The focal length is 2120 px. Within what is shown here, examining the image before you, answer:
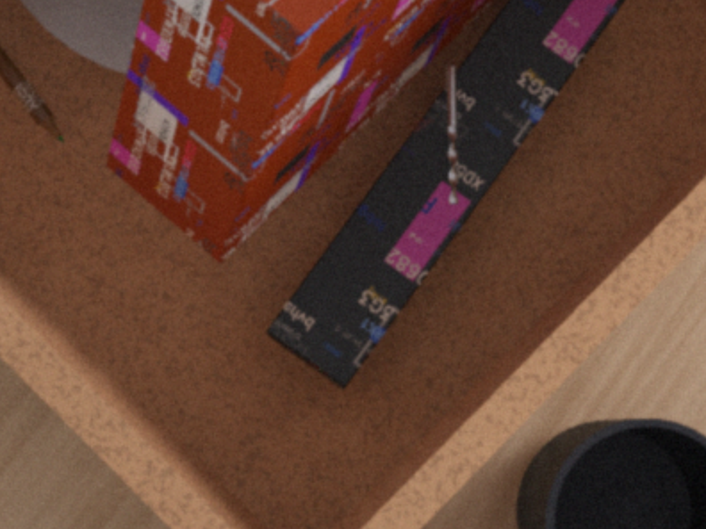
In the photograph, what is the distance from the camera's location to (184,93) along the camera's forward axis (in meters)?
0.695

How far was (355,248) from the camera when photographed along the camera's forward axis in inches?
31.92

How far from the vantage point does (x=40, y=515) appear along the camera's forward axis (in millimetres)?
844

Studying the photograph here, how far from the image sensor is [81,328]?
84.7cm

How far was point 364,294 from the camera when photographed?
0.809 meters

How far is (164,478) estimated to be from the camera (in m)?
0.677
